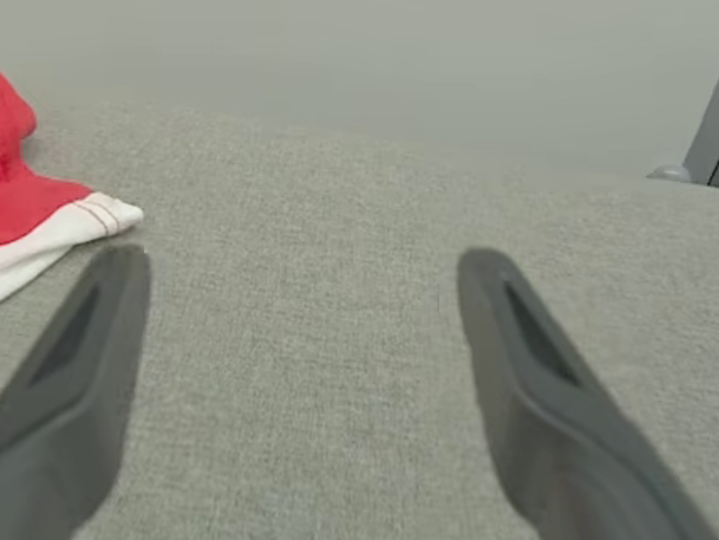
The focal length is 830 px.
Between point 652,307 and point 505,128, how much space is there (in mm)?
440

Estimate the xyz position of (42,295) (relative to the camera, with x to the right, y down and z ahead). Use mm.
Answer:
(-102, 8, 262)

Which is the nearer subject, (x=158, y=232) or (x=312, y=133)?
(x=158, y=232)

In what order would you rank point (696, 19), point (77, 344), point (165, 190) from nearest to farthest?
point (77, 344), point (165, 190), point (696, 19)

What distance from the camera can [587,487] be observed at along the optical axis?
0.073 m

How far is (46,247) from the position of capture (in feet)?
0.895

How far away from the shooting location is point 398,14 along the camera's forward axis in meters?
0.673

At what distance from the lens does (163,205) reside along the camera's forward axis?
319mm

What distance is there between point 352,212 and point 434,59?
0.395 metres

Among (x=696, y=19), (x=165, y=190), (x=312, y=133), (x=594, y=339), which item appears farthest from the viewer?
(x=696, y=19)

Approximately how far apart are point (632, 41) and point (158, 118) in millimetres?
442

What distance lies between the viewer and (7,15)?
697 millimetres

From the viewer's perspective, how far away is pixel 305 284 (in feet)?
0.942

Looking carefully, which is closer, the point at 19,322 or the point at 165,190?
the point at 19,322

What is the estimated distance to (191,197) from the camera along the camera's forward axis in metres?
0.327

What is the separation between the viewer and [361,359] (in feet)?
0.850

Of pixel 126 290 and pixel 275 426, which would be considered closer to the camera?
pixel 126 290

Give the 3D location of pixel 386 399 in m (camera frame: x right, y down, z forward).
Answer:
(0.007, 0.038, 0.247)

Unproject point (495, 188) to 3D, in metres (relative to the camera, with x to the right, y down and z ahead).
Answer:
(0.061, -0.037, 0.377)

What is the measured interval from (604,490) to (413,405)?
175mm

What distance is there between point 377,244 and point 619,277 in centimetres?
9.3

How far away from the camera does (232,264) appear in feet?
0.955

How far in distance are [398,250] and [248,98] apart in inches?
17.70
